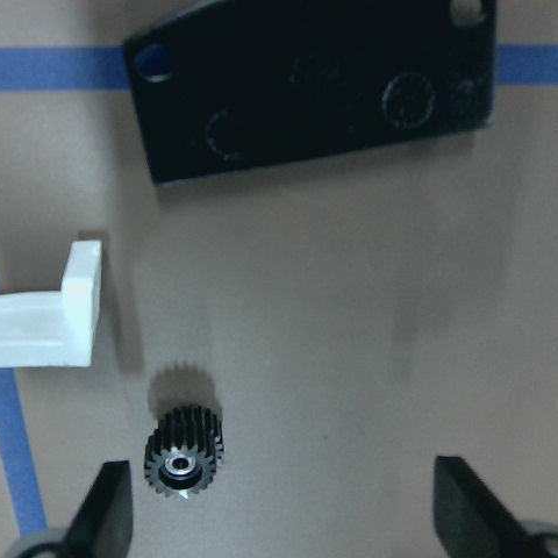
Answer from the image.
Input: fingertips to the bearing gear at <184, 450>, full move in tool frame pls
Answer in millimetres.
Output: Left: 29 millimetres; up: 5 millimetres; forward: 6 millimetres.
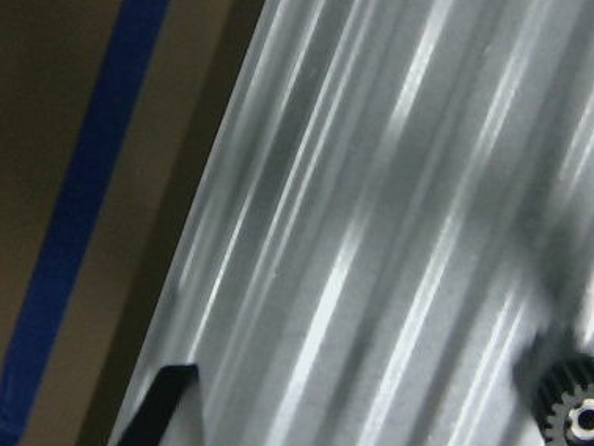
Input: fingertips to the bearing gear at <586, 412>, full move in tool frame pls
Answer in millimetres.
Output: Right: 37 millimetres; down: 7 millimetres; back: 1 millimetre.
